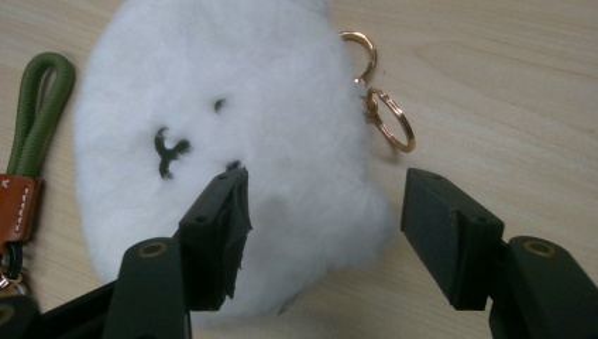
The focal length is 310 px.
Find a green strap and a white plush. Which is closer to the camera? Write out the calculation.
Green strap: at (38, 106), depth ≈ 16.9 cm
White plush: at (226, 141), depth ≈ 13.6 cm
Depths: 13.6 < 16.9
Closer: white plush
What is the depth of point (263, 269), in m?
0.128
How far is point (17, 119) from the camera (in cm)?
16.3
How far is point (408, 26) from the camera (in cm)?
14.1
